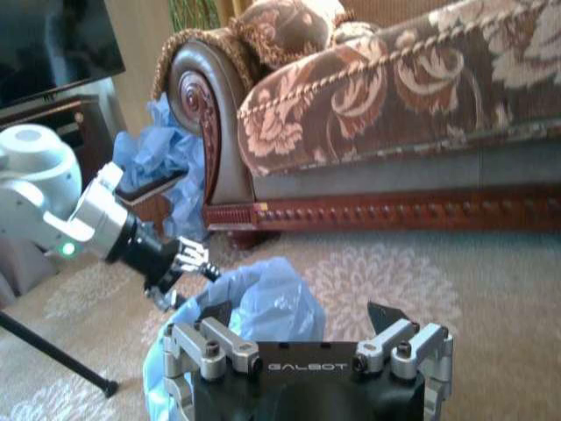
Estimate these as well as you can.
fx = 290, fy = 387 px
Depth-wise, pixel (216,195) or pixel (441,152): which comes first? Pixel (441,152).
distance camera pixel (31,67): 1804mm.
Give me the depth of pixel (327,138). 739mm.
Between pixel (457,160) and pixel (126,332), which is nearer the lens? Pixel (457,160).
